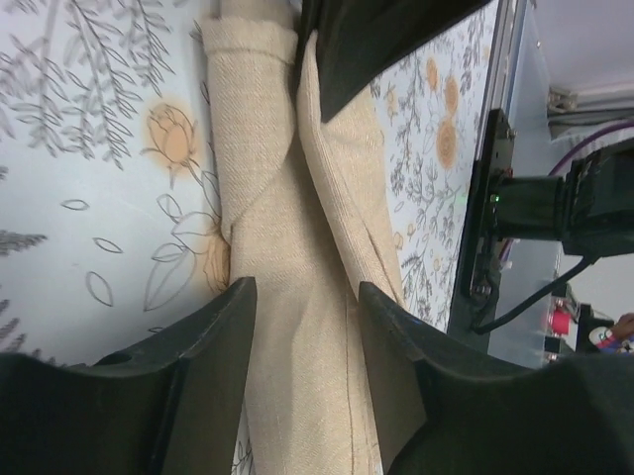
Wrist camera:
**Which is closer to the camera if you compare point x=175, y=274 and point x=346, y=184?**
point x=175, y=274

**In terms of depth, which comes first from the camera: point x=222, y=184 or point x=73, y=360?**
point x=73, y=360

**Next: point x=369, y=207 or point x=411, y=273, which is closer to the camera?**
point x=369, y=207

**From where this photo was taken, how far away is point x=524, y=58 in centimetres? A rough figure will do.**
48

